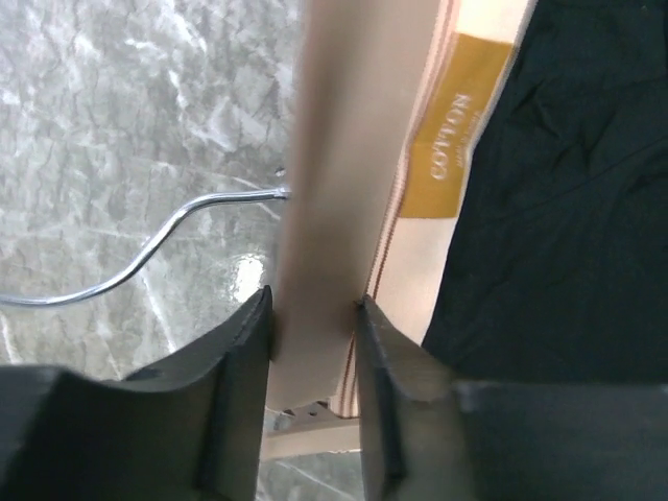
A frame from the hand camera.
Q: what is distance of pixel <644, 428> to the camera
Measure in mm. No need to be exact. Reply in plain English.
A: Measured from the camera, pixel <644, 428> is 32 millimetres away.
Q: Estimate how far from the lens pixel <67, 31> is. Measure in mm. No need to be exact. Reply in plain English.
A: Pixel <67, 31> appears at a camera distance of 188 millimetres.
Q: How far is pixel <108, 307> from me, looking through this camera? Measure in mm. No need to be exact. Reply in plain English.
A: The distance between the lens and pixel <108, 307> is 193 millimetres.
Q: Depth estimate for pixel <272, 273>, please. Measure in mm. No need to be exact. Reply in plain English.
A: The z-distance from the camera to pixel <272, 273> is 196 millimetres.
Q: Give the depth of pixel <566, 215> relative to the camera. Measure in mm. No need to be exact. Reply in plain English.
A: The estimated depth of pixel <566, 215> from the camera is 196 millimetres.
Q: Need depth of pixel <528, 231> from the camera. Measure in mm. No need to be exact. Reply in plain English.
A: From the viewpoint of this photo, pixel <528, 231> is 195 millimetres away.
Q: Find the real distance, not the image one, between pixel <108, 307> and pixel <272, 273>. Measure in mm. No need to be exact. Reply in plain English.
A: The straight-line distance between pixel <108, 307> and pixel <272, 273> is 80 millimetres.
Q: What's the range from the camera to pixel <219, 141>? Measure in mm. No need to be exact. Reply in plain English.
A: The depth of pixel <219, 141> is 193 millimetres.
